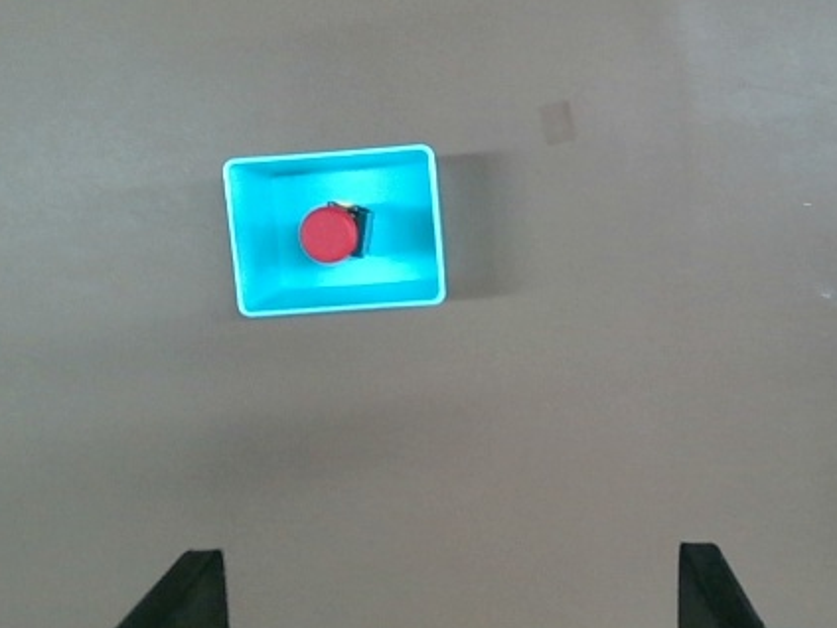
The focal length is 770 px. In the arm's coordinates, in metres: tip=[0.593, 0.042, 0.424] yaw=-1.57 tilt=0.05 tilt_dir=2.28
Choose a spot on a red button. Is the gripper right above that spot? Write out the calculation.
Red button: pixel (330, 232)
Spot straight below the gripper: (514, 288)
Gap right in the image ≈ -0.106 m
Gap up in the image ≈ 0.054 m
Image right, in the arm's axes = (cos(yaw), sin(yaw)) = (cos(-1.57), sin(-1.57)) = (0.001, -1.000)
Image up, in the arm's axes = (-sin(yaw), cos(yaw)) = (1.000, 0.001)
Move = gap right · image right + gap up · image up = -0.106 · (0.001, -1.000) + 0.054 · (1.000, 0.001) = (0.054, 0.106) m
Goal = tip + move = (0.593, 0.042) + (0.054, 0.106) = (0.647, 0.148) m
Length of the move = √(0.054² + 0.106²) = 0.119 m
Lined up (within 0.02 m)? 0.119 ≥ 0.02, so no
